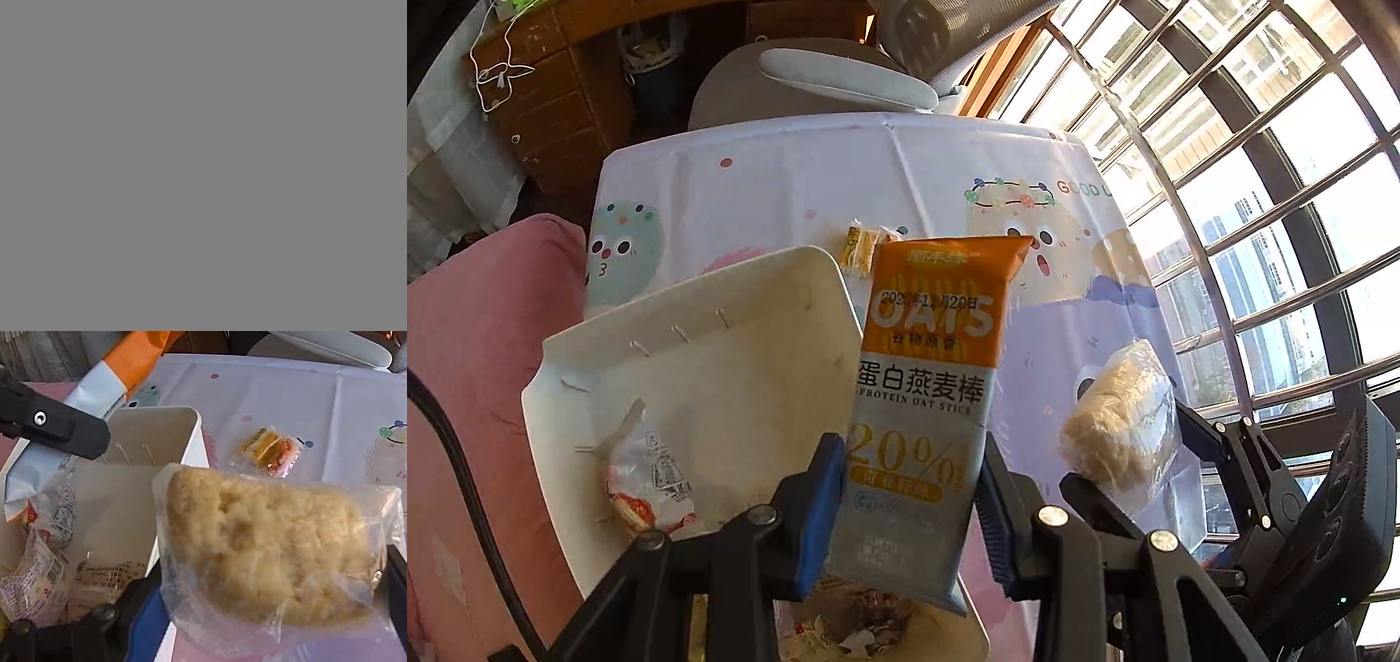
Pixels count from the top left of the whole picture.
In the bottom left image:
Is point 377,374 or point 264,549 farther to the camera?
point 377,374

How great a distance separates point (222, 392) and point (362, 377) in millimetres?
208

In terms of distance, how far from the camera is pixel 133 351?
134mm

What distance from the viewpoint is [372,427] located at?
337 millimetres

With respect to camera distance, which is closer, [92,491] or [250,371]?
[92,491]

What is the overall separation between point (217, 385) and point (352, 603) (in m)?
0.411

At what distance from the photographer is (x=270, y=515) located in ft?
0.345

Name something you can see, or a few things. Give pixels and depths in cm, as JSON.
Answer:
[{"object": "oat stick packet", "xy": [126, 369], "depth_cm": 13.6}, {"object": "rice cake", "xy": [269, 544], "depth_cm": 9.9}]

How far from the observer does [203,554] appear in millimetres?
102

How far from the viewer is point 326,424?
0.358m

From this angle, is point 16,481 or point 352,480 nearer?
point 16,481

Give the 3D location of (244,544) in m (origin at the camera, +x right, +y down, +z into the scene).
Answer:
(0.013, 0.015, 0.101)

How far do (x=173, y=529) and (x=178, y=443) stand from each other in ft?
0.782

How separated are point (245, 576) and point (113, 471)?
331mm

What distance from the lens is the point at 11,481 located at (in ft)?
0.403

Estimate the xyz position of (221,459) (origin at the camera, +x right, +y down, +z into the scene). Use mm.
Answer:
(21, -43, 365)

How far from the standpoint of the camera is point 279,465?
0.320 meters

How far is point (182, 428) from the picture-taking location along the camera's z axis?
314 millimetres
